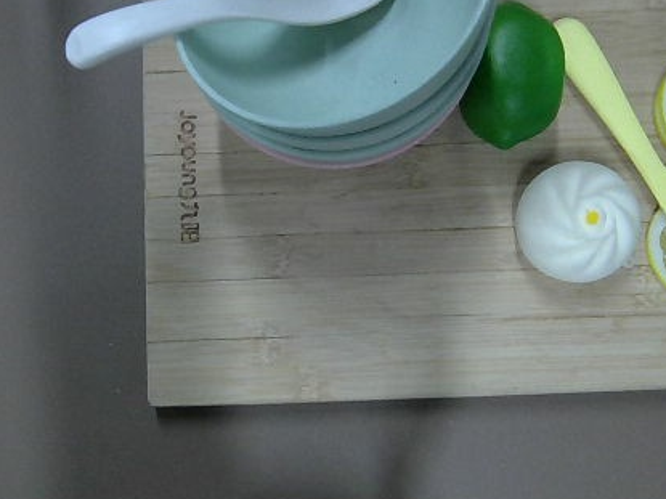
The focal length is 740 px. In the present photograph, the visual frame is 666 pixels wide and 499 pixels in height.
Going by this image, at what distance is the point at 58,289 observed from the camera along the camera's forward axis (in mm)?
398

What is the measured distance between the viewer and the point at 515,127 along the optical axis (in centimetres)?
34.8

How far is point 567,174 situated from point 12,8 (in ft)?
1.027

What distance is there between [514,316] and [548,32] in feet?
0.460

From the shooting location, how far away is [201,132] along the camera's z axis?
39.0cm

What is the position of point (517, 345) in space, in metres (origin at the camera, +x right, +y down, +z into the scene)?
(0.094, 0.049, 0.380)

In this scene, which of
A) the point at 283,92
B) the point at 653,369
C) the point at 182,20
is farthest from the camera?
the point at 653,369

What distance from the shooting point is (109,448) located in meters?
0.391

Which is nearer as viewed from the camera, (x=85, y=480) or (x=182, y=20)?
(x=182, y=20)

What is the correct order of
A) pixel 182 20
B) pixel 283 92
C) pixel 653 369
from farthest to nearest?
pixel 653 369, pixel 283 92, pixel 182 20

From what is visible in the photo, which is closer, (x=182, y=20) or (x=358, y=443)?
(x=182, y=20)

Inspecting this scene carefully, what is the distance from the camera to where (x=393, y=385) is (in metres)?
0.380

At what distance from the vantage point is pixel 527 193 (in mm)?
367

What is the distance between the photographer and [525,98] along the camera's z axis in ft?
1.121

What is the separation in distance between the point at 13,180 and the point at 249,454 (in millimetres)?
196

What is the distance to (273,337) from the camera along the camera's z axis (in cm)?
38.2

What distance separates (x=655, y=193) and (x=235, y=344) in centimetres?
22.7

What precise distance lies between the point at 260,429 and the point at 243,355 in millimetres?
41

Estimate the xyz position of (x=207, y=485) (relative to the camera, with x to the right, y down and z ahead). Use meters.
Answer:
(-0.065, 0.123, 0.388)

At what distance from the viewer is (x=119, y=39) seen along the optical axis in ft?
0.939

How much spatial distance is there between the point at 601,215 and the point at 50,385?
0.959 ft

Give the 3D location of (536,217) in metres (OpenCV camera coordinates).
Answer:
(0.098, -0.015, 0.358)

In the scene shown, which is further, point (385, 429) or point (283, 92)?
point (385, 429)
